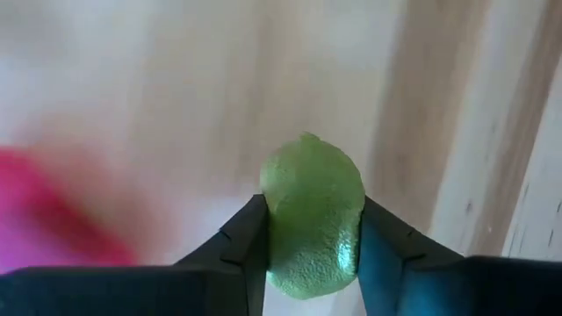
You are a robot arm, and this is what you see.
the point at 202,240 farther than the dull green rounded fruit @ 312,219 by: 7.7 cm
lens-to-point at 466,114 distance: 15.6 cm
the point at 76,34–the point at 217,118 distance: 9.1 cm
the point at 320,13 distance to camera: 15.3 cm
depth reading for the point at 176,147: 16.2 cm
